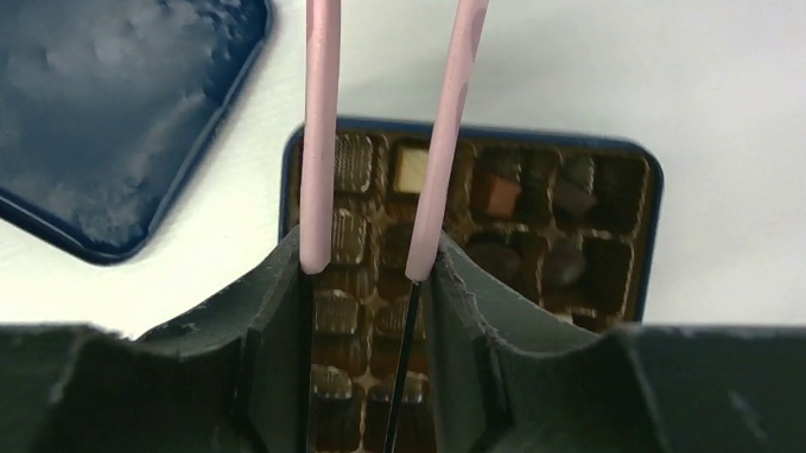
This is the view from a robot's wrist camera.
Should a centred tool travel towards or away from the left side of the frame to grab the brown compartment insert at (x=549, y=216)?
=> away from
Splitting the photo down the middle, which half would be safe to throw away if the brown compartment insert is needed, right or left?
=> left
